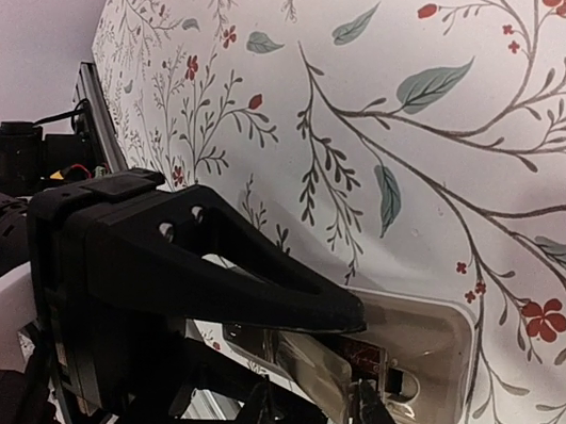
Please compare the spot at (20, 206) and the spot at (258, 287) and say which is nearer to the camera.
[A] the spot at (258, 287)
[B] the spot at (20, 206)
A

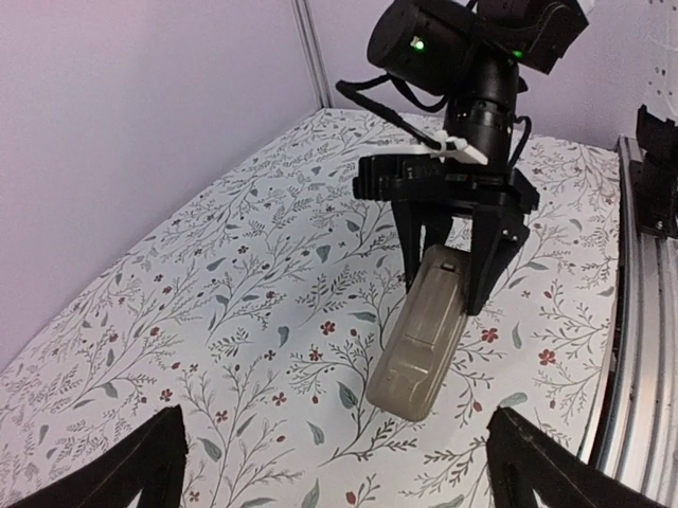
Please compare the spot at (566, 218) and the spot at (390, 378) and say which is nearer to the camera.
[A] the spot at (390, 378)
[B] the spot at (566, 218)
A

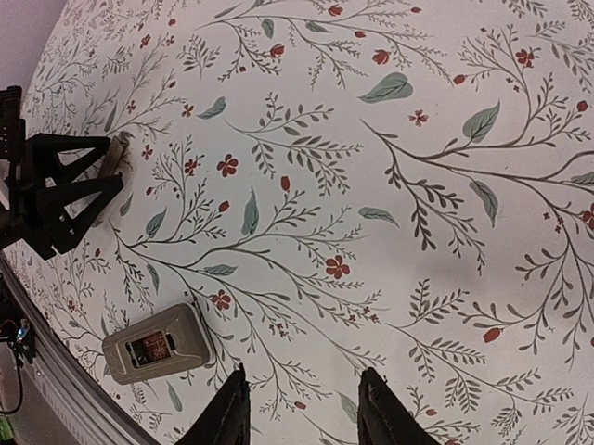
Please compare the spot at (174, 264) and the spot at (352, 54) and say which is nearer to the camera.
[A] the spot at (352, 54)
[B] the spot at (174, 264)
A

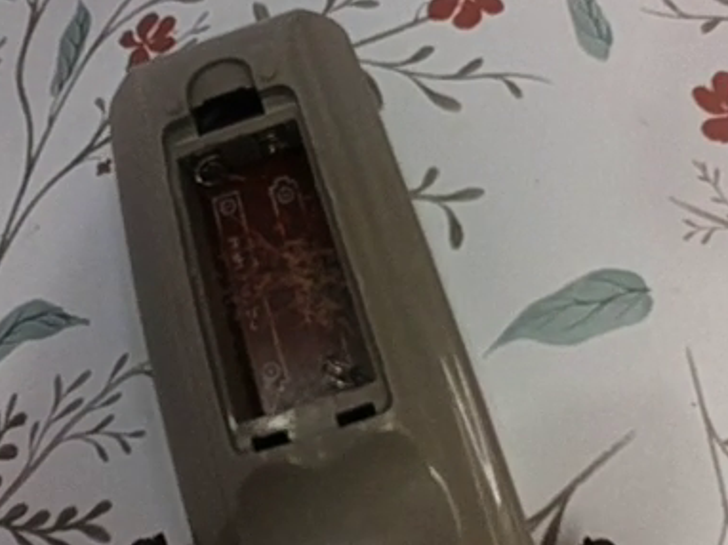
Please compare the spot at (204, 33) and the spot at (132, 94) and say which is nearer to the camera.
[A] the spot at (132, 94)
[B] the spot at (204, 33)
A

